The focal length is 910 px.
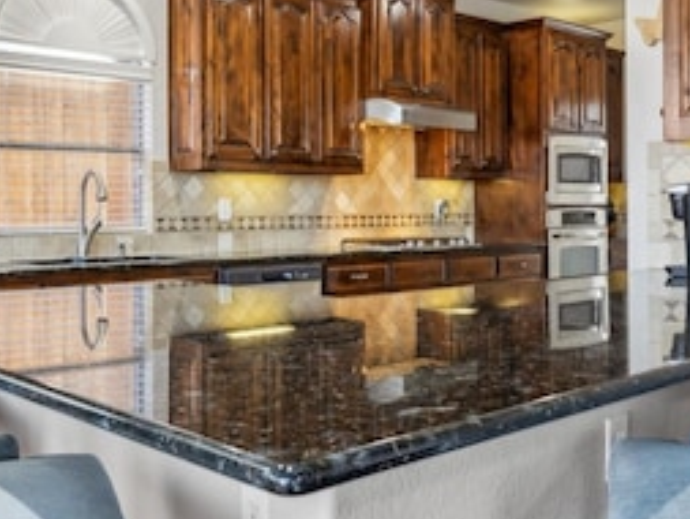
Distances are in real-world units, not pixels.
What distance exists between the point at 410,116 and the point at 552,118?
1303 millimetres

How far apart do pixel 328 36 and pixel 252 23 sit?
1.66 ft

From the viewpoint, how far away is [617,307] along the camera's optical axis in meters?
2.10

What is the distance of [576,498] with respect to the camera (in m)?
1.52

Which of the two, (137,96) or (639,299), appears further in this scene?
(137,96)

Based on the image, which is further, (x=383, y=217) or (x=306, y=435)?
(x=383, y=217)

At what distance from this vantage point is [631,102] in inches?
132

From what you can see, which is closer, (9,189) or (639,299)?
(639,299)

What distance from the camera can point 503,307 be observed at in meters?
2.13

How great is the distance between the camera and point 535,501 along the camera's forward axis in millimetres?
1423

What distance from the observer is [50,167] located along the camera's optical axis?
4311 millimetres

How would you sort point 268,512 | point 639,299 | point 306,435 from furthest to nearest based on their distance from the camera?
point 639,299 → point 268,512 → point 306,435

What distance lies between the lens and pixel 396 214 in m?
5.88

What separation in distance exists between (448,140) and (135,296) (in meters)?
3.75

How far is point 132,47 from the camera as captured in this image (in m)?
4.52

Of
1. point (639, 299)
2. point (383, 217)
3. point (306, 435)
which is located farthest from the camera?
point (383, 217)

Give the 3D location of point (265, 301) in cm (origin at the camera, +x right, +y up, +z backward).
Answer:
(-20, -10, -232)

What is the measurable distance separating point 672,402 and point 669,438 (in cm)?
7

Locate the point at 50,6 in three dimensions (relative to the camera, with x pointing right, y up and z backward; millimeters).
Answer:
(-1396, 1198, -4246)

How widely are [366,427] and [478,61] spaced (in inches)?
205

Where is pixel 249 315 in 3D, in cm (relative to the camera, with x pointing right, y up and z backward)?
(-21, -12, -203)

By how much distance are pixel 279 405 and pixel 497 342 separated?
1.92 ft

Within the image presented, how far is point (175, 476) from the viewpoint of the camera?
54.2 inches
